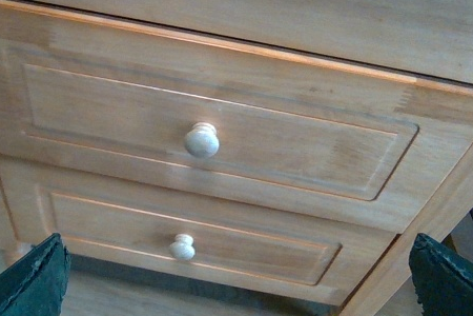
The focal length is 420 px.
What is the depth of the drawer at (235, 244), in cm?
40.9
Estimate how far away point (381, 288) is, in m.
0.428
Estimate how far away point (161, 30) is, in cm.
25.5
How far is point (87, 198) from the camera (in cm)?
38.3
